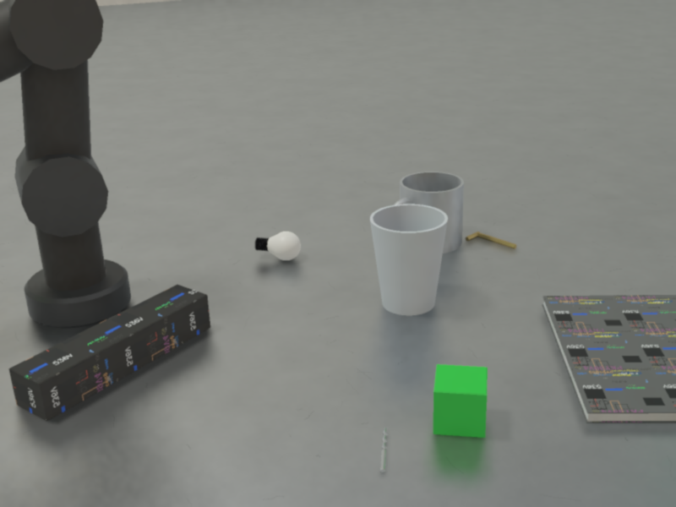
Between the hex key at (490, 239) and the bulb at (280, 245), what's the distance (centimetres)? 27 centimetres
Of the two, the bulb at (280, 245) and the cup at (408, 255), which one is farther back? the bulb
Checking: how far is the spot at (317, 115) from the box at (108, 351) (centimetres)? 96 centimetres
How far away from the viewer does the box at (108, 351) sit (centimetres)? 81 centimetres
Compute the depth of the hex key at (490, 239) in camera coordinates. In centimetres, please. 110 centimetres
